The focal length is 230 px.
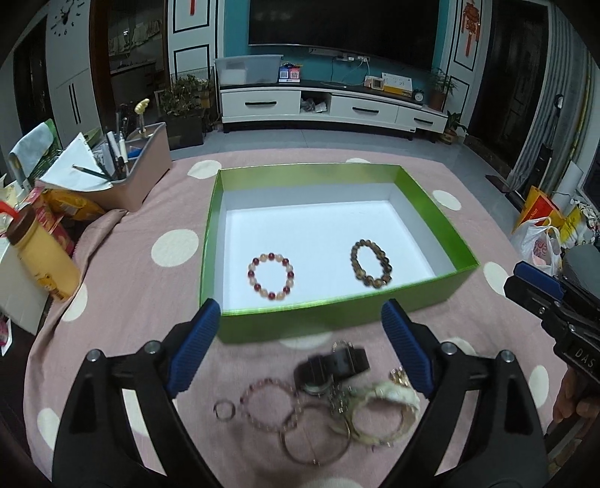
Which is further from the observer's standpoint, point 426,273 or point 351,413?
point 426,273

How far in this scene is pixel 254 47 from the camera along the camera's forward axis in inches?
54.32

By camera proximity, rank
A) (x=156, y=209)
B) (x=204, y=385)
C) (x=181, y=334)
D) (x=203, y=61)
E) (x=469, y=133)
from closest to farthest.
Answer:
(x=181, y=334)
(x=204, y=385)
(x=156, y=209)
(x=203, y=61)
(x=469, y=133)

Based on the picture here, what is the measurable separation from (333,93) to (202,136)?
1.04m

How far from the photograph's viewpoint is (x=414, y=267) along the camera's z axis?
0.921ft

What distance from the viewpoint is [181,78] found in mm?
1324

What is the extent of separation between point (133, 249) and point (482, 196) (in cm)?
196.4

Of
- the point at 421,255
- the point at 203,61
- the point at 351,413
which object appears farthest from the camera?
the point at 203,61

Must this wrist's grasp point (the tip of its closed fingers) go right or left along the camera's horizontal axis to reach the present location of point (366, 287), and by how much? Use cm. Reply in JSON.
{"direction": "right", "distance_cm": 7.9}

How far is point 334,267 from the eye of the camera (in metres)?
0.28

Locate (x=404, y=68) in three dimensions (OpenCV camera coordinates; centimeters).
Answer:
(98.3, -159.7, 157.0)

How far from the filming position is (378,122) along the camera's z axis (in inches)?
67.17

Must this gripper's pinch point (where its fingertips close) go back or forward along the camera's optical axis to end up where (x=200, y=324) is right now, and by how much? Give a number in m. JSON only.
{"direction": "back", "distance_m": 0.044}

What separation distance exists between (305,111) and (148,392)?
6.246 feet

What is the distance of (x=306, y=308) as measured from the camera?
0.16 meters

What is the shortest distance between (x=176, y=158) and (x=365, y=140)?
1439 mm

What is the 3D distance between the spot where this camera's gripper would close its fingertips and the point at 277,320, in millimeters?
52

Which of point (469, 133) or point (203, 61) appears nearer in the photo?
point (203, 61)

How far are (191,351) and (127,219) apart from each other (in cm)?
35.6

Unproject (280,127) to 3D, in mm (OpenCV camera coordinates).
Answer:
(-154, -894, 1707)

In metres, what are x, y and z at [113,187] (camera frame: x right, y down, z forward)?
(-0.306, -0.083, 0.279)

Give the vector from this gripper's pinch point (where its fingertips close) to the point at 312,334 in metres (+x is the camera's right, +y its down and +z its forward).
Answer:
(0.013, 0.060, 0.083)

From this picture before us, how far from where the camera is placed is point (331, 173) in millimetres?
320

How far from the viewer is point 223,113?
1.50m

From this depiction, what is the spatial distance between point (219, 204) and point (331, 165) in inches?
6.32

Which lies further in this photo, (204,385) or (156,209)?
(156,209)

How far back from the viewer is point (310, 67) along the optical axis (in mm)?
1581
